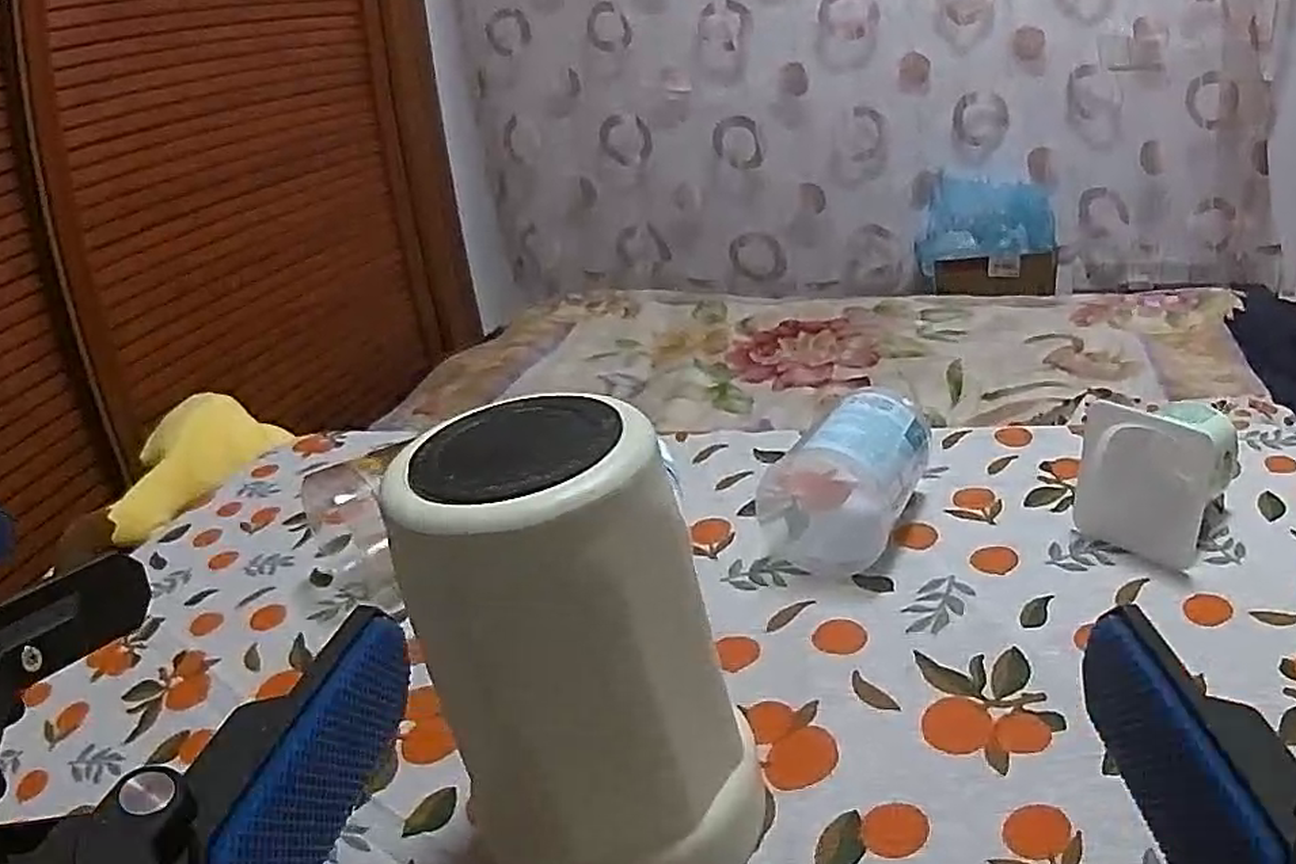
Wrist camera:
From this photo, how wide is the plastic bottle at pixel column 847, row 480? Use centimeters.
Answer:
5.5 centimetres
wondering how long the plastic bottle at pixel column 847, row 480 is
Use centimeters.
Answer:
9.0 centimetres
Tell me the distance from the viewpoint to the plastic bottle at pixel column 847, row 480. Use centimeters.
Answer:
33.1 centimetres
